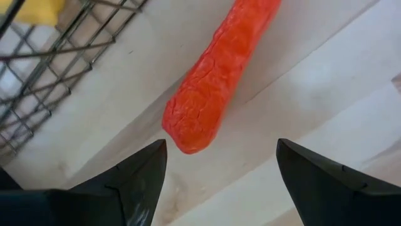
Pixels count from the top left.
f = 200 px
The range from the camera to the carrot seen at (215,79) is 11.4 centimeters.
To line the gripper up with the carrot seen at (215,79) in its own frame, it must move 3.4 centimeters up.
